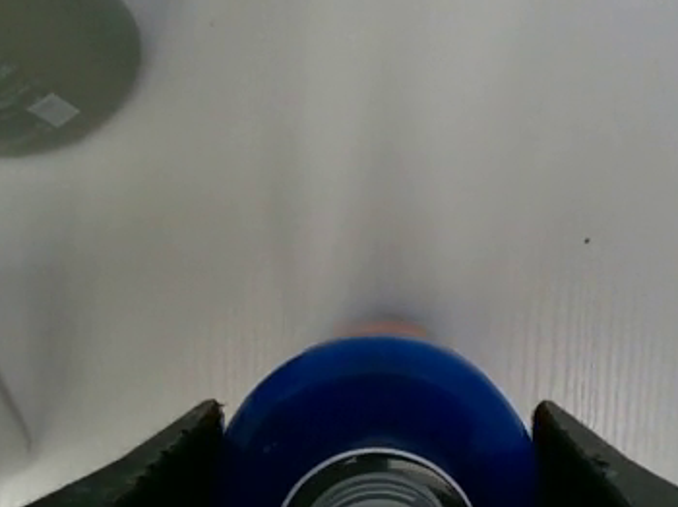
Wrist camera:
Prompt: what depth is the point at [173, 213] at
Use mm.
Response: Estimated at 269 millimeters.

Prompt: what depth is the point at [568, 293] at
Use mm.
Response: Estimated at 255 millimeters.

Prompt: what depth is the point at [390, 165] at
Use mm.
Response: Estimated at 264 millimeters.

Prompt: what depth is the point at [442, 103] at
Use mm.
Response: Estimated at 265 millimeters.

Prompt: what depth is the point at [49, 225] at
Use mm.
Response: Estimated at 273 millimeters.

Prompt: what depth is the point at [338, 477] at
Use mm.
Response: Estimated at 109 millimeters.

